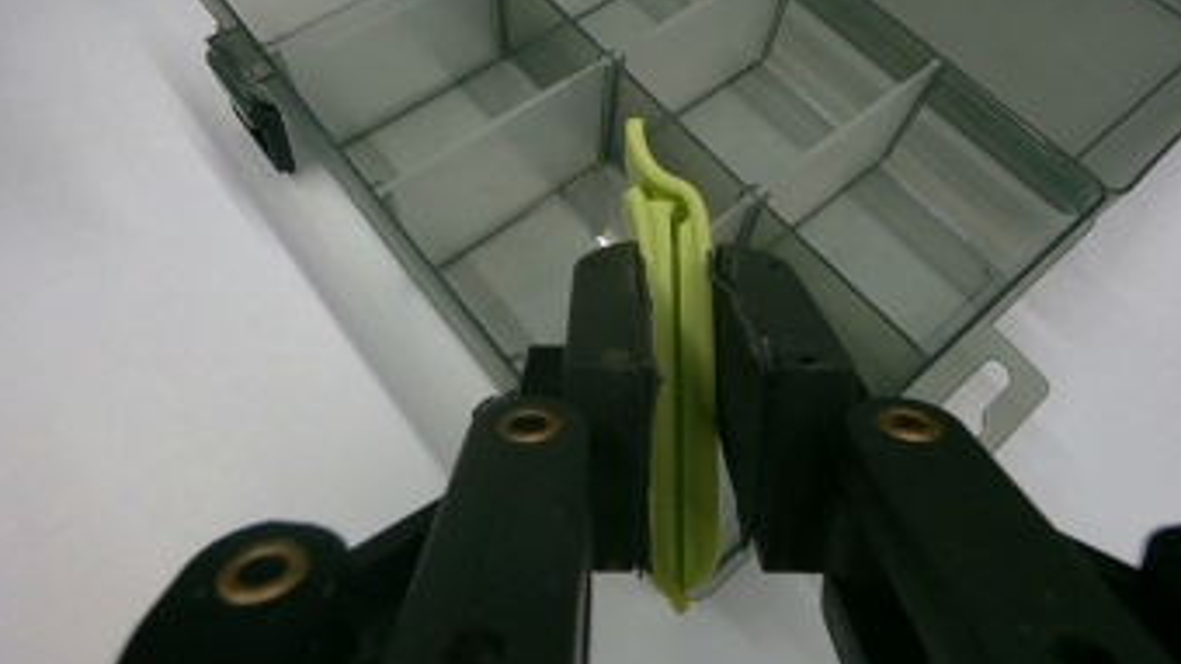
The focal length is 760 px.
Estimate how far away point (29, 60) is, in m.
0.220
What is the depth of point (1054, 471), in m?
0.178
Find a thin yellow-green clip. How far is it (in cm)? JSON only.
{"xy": [661, 203], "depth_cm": 9.0}
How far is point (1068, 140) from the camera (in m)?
0.223
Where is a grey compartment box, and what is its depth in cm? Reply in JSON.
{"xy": [915, 50], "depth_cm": 18.6}
